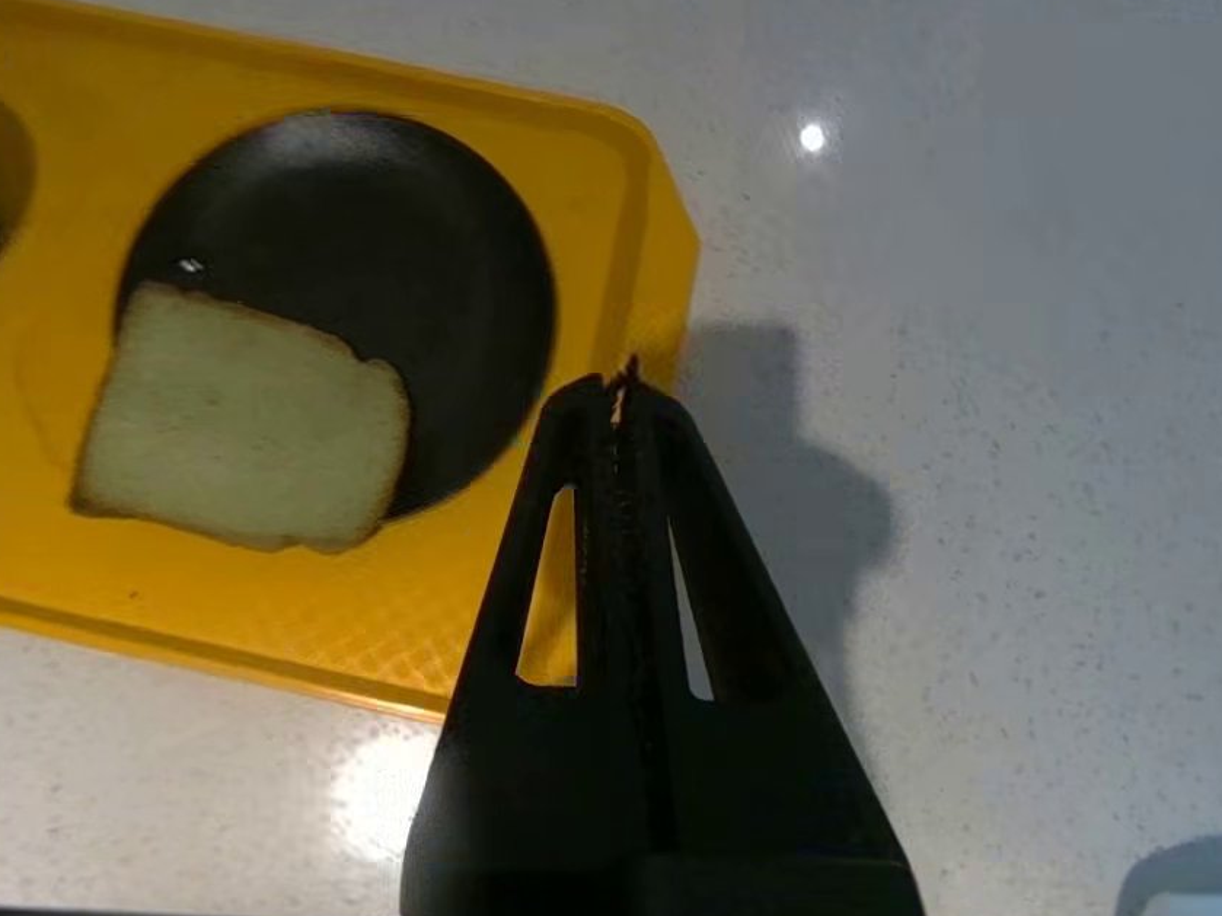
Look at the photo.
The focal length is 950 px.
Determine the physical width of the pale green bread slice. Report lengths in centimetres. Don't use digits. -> Thirteen centimetres
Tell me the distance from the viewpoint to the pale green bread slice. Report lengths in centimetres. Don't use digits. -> Forty centimetres
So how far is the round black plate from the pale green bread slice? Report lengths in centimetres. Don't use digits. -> Eleven centimetres
